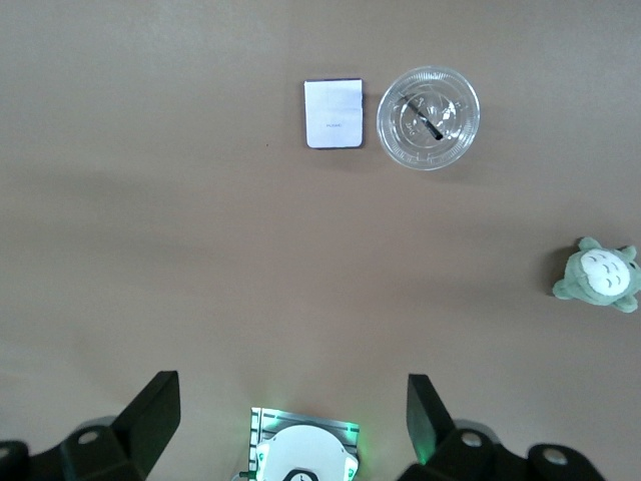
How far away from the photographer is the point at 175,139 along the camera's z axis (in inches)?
21.82

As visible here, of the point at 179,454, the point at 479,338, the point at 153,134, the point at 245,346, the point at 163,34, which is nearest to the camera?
the point at 163,34

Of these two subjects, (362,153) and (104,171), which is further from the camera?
(104,171)

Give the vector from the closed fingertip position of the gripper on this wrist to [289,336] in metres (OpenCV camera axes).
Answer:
(-0.044, 0.097, 0.481)

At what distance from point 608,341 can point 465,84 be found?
48.1 cm

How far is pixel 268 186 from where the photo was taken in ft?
1.849

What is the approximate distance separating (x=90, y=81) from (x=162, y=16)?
0.462ft

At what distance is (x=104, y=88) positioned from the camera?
0.540 m

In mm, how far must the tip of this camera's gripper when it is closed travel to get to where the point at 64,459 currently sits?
86

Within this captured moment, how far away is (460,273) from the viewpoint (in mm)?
577

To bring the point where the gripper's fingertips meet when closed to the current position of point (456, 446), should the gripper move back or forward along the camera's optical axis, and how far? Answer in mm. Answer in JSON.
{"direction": "back", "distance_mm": 62}

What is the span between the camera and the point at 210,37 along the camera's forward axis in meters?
0.504

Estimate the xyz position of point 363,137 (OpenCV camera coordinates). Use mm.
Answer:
(54, -142, 527)

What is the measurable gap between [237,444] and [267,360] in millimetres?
210

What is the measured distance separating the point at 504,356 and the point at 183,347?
21.11 inches

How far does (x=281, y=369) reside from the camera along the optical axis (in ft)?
2.194

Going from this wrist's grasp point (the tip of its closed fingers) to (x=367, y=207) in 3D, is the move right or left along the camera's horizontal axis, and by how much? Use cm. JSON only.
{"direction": "right", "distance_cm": 7.4}

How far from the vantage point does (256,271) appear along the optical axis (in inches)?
24.03

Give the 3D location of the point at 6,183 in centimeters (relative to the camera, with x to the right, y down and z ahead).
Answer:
(-49.8, -9.2, 60.4)

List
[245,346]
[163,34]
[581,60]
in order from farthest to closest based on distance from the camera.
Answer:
[245,346]
[163,34]
[581,60]

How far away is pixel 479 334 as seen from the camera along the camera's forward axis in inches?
23.91

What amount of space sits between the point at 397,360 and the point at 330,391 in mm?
132

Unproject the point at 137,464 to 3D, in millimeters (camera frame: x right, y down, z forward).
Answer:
(-56, 67, 116)

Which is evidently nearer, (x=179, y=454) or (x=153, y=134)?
(x=153, y=134)

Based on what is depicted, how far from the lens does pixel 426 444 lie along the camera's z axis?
12.0cm

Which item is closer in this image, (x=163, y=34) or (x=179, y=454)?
(x=163, y=34)

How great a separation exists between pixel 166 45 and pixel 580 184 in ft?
1.922
